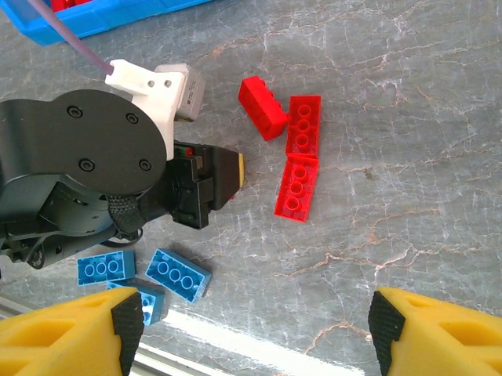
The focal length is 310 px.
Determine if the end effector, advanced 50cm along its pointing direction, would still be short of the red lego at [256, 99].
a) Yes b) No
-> b
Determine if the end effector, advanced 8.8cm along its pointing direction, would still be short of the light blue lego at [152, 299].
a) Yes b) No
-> a
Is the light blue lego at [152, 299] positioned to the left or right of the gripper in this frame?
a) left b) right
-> a
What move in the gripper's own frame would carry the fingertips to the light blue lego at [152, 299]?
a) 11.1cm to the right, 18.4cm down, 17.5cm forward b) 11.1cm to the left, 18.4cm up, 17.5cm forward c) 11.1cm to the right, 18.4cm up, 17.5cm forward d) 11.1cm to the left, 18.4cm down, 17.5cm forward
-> d
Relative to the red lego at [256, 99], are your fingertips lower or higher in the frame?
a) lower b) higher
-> a
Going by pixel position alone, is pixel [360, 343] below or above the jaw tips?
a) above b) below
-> b
